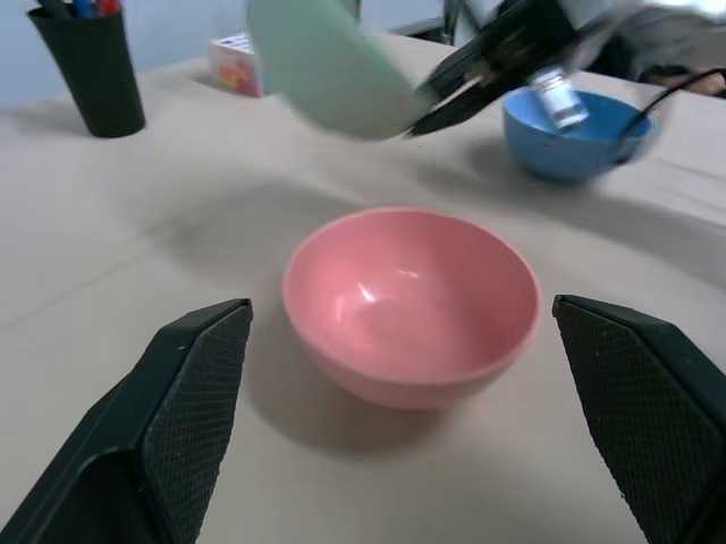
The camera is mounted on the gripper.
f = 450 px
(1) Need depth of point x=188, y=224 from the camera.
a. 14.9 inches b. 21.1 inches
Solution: a
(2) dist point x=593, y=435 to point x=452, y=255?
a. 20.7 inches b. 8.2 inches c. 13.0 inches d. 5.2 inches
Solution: b
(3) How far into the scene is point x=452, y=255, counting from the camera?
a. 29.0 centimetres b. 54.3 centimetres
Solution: a
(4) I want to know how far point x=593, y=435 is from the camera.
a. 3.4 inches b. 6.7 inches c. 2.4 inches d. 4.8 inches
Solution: a
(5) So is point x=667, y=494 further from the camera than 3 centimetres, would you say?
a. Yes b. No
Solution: a
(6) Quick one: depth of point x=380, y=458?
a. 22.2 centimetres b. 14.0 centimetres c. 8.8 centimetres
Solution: a
